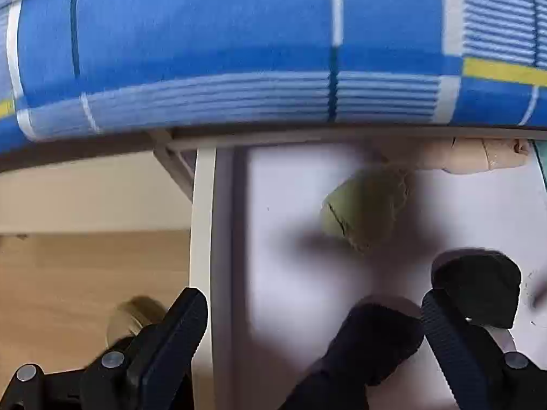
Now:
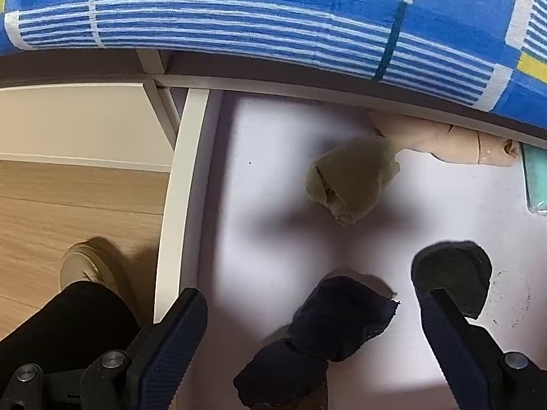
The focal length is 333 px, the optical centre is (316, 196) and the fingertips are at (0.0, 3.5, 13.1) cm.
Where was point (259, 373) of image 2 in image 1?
[297, 403]
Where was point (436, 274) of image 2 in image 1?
[458, 285]
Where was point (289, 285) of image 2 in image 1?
[320, 318]
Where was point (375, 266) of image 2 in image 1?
[401, 288]
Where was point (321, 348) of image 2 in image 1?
[354, 373]
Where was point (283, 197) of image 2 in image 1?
[302, 235]
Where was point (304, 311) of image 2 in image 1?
[336, 341]
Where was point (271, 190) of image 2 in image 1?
[291, 231]
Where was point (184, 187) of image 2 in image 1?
[204, 237]
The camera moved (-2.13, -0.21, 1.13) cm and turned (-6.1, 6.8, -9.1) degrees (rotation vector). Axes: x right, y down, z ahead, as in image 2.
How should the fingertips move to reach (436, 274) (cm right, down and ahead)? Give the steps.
Same point in image 1: (458, 285)
Lens distortion: too large to triangulate
Depth ≈ 29.4 cm
Right of the camera ≈ 11.4 cm
Down from the camera ≈ 7.3 cm
Offset = (right, down, depth) − fingertips = (11.4, 7.3, 29.4) − (0.0, 3.5, 13.1) = (11.4, 3.8, 16.3) cm
Between the fingers? no
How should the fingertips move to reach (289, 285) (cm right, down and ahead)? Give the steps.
Same point in image 1: (320, 318)
Lens distortion: small
Without the rotation = (320, 318) rotated by (6.1, -6.8, 9.1) degrees = (265, 276)
Shift in x = 265 − 289 = -24 px
Pixels from centre = 265 − 316 = -51 px
Depth = (focal length × move right − pixels from centre × move ahead) / shift = (333 × (-2.13) − (-51) × 1.13) / (-24) = (-709.29 − (-57.63)) / (-24) = -651.66 / (-24) = 27.2 cm
Right of the camera ≈ -2.3 cm
Down from the camera ≈ 7.4 cm
Offset = (right, down, depth) − fingertips = (-2.3, 7.4, 27.2) − (0.0, 3.5, 13.1) = (-2.3, 3.9, 14.1) cm
Between the fingers? no
